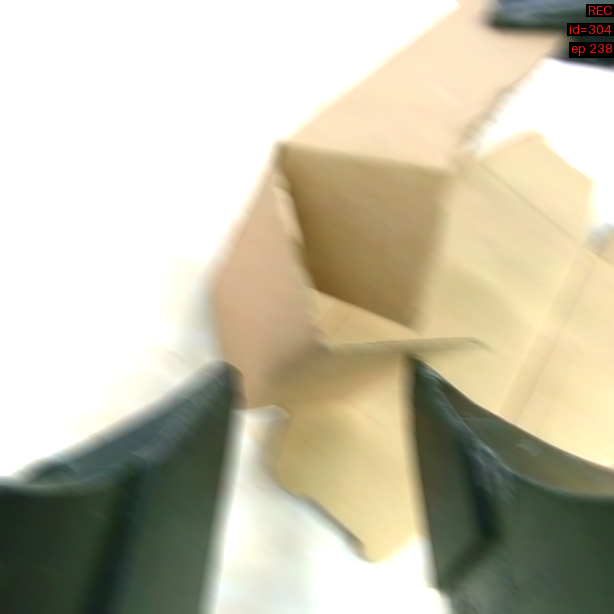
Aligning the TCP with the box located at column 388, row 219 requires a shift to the right.
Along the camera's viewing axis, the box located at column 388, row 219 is 12cm out.
